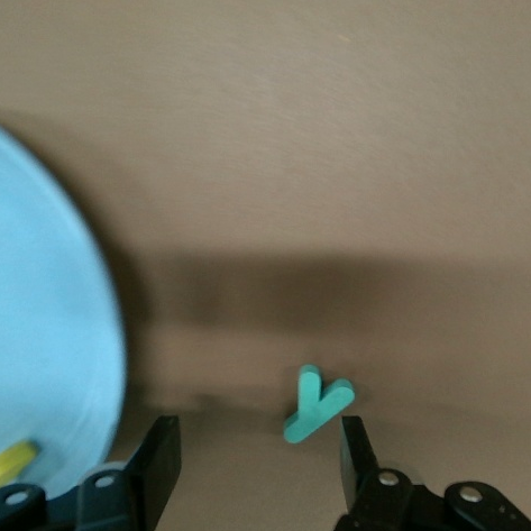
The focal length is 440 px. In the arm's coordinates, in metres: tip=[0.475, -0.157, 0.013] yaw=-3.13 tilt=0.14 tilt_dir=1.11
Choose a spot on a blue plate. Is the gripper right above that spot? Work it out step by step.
Blue plate: pixel (21, 307)
Going straight down, the gripper lands at: (265, 407)
Error right in the picture: about -0.098 m
Error up in the picture: about 0.046 m
Picture right, in the arm's axes = (cos(yaw), sin(yaw)) = (cos(-3.13), sin(-3.13)) = (-1.000, -0.012)
Picture up, in the arm's axes = (-sin(yaw), cos(yaw)) = (0.012, -1.000)
Move = error right * picture right + error up * picture up = -0.098 * (-1.000, -0.012) + 0.046 * (0.012, -1.000) = (0.099, -0.045) m
New position = tip + move = (0.475, -0.157) + (0.099, -0.045) = (0.574, -0.202) m
Length of the move = sqrt(0.099^2 + (-0.045)^2) = 0.109 m
Lined up (within 0.02 m)? 0.109 >= 0.02, so no
